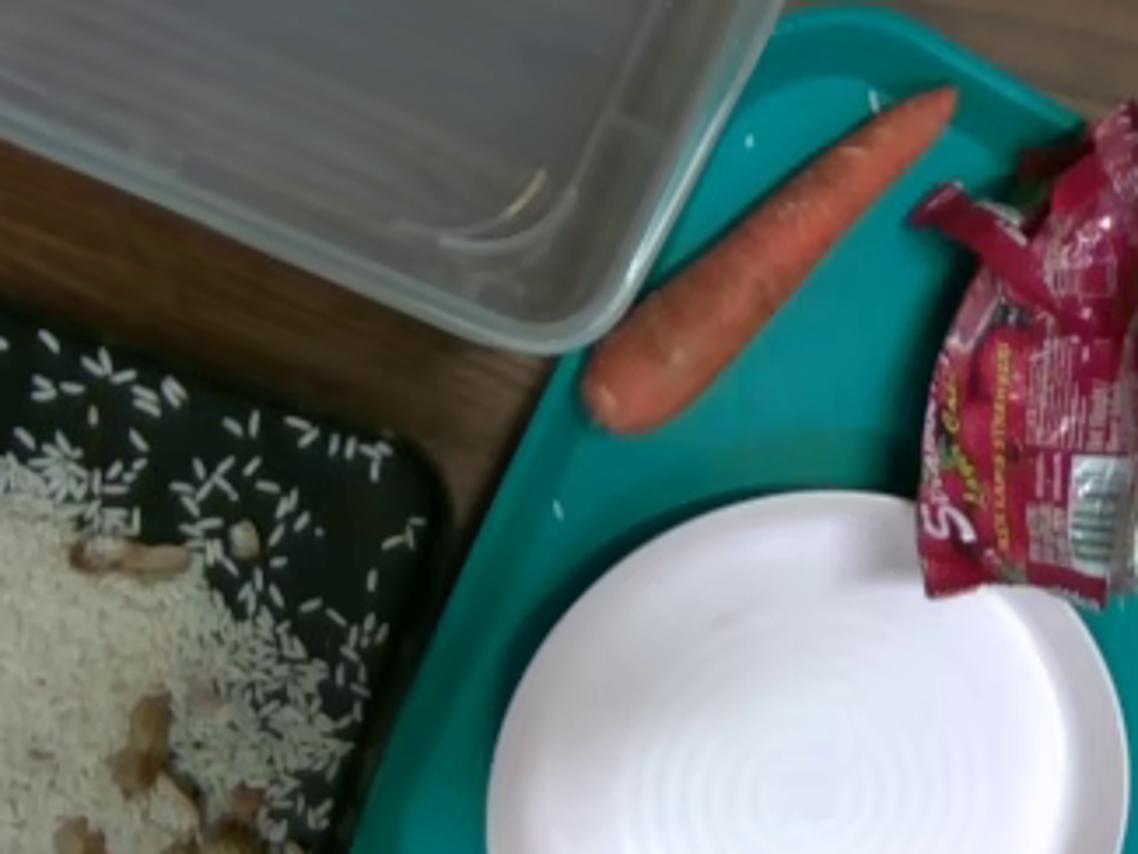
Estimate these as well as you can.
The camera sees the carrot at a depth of 12 in.
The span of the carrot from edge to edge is 1 in.
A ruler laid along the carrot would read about 5 in.
